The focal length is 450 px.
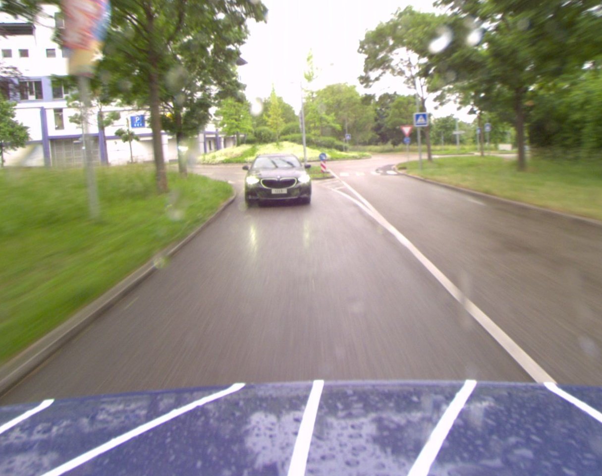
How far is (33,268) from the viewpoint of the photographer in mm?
6152

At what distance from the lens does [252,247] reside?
8.09 meters

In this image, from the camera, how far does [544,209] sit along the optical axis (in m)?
9.63

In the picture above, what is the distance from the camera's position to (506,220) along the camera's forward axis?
9432 millimetres

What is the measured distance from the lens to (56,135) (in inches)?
2381

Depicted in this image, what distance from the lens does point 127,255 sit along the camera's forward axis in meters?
6.95

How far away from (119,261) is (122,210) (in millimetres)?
4785

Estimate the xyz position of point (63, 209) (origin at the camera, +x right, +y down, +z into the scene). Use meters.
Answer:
(-4.42, -0.56, 8.69)

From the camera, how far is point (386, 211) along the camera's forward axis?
11427mm

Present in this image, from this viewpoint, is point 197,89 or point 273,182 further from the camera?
point 197,89

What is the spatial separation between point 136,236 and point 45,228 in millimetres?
1500

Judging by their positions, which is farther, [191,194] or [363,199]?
[191,194]

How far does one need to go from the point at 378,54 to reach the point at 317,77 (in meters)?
19.5

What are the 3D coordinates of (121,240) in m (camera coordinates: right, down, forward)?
(-3.12, 0.00, 8.18)

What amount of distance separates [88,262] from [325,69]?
159 feet

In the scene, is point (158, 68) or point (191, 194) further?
point (191, 194)

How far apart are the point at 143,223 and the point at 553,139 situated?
1075 inches

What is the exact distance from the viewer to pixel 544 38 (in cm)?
1074

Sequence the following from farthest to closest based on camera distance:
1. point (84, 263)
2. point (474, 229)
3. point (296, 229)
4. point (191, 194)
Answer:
point (191, 194)
point (296, 229)
point (474, 229)
point (84, 263)

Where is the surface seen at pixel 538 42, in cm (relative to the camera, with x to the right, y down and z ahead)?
(627, -507, 1089)

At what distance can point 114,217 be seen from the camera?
977 centimetres

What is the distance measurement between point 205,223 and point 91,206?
2625 millimetres

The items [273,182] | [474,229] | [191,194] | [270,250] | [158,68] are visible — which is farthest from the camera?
[191,194]
